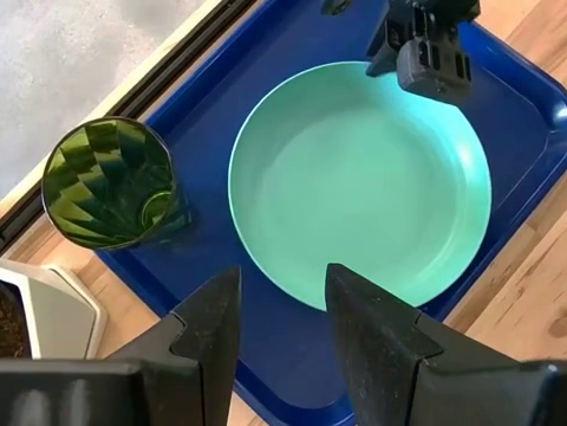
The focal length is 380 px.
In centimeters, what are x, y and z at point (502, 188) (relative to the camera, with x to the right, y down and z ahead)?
(23.3, -2.6, 42.6)

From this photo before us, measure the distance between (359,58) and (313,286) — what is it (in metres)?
0.267

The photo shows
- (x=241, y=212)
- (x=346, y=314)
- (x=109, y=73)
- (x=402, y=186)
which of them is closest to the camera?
(x=346, y=314)

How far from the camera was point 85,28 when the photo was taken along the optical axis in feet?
4.553

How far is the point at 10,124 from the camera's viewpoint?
129.4cm

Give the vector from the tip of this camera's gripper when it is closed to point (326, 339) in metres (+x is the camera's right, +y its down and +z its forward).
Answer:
(0.042, 0.107, 0.281)

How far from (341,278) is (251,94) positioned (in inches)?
14.78

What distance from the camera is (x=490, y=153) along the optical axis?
0.433 meters

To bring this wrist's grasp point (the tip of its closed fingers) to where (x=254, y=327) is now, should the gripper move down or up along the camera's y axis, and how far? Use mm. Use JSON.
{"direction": "down", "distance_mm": 96}

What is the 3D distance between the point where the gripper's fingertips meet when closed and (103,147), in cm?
22.2

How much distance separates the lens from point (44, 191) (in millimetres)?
240

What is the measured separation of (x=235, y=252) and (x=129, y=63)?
124.9 centimetres

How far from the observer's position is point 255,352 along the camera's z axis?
38.4 cm

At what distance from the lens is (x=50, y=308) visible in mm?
276

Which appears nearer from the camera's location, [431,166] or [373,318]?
[373,318]

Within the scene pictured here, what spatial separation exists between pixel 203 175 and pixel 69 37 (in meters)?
1.354

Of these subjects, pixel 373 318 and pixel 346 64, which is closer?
pixel 373 318

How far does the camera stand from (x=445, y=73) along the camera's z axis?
0.938 feet

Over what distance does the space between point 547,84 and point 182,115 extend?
39.5 centimetres

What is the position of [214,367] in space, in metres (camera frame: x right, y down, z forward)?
(-0.012, 0.027, 0.066)

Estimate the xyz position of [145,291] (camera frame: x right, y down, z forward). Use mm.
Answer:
(-139, 79, 374)

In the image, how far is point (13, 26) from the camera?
54.07 inches

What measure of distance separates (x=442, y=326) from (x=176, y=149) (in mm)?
388

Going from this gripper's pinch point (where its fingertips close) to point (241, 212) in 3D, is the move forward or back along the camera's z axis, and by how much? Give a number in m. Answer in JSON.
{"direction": "forward", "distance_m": 0.268}

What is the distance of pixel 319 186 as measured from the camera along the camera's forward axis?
0.414 meters

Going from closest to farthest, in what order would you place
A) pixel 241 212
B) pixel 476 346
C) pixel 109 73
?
pixel 476 346 → pixel 241 212 → pixel 109 73

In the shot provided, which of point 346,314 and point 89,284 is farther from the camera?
point 89,284
